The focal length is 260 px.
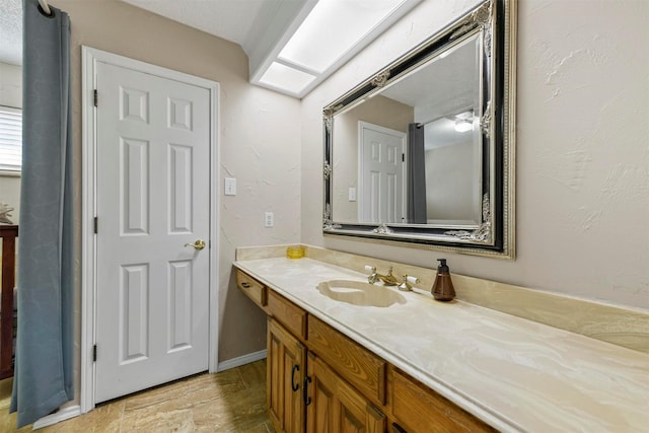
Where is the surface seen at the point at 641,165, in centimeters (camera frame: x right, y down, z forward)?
(80, -13, 66)

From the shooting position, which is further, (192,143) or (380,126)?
(192,143)

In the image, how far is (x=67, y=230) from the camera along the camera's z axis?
54.8 inches

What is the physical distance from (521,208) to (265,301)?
121 centimetres

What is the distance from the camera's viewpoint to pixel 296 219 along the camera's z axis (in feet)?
7.22

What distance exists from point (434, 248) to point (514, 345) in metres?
0.51

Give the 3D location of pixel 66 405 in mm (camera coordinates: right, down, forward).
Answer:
(-1405, 1027, 1428)

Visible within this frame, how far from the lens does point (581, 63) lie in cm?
75

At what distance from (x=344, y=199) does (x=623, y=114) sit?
1256mm

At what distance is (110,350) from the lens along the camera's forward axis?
1.54 metres

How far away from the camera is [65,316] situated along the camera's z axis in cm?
139

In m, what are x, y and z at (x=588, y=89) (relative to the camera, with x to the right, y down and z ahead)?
(0.75, -0.36, 0.74)

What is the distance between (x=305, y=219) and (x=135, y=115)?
51.4 inches

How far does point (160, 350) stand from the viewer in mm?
1676

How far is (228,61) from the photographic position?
6.21 ft

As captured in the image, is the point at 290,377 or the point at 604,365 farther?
the point at 290,377

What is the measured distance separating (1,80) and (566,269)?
3956 millimetres

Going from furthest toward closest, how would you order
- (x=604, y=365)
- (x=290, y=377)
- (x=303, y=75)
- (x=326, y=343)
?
(x=303, y=75) → (x=290, y=377) → (x=326, y=343) → (x=604, y=365)

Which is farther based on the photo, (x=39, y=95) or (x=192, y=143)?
(x=192, y=143)

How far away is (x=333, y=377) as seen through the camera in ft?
2.86

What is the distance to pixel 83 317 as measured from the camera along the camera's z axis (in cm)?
146

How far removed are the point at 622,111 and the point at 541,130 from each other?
0.17 meters

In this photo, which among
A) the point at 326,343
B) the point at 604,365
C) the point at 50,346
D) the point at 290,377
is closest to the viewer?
the point at 604,365
